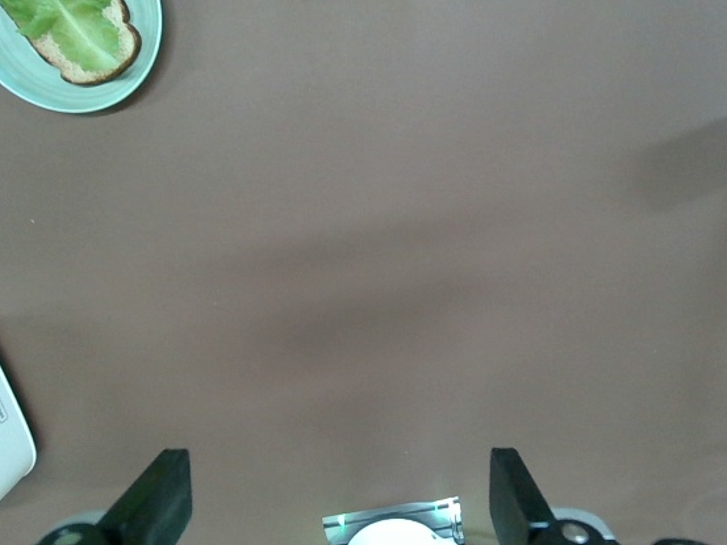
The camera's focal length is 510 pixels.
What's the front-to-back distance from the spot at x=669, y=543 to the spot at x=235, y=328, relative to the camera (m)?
In this image, the spot at x=235, y=328 is behind the spot at x=669, y=543 by roughly 0.533 m.

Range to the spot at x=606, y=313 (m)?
Along the camera's viewing axis, the spot at x=606, y=313 is 0.634 m out.

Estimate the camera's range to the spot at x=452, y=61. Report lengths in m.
The camera is separated from the spot at x=452, y=61 by 0.543 m.

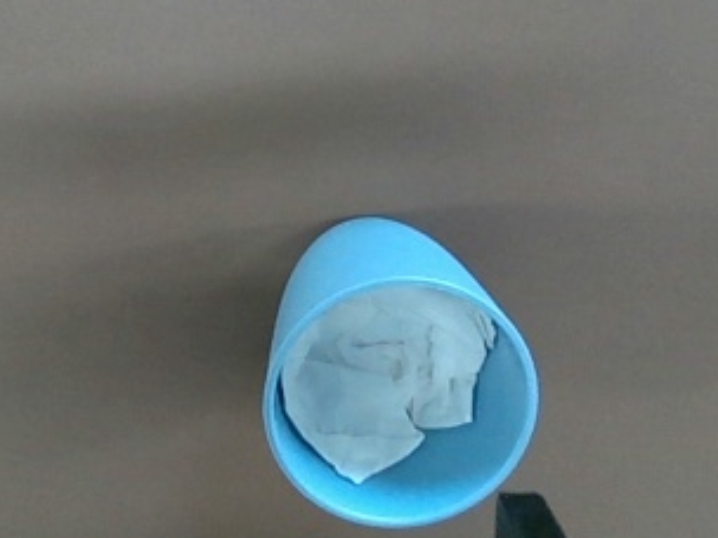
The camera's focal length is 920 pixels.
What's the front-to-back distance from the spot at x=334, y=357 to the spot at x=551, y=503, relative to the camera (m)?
In this image, the spot at x=551, y=503 is behind the spot at x=334, y=357 by roughly 0.100 m.

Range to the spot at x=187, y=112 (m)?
Along the camera's viewing axis, the spot at x=187, y=112 is 0.334 m out.

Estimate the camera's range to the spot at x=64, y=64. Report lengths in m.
The camera is separated from the spot at x=64, y=64 by 0.324 m.

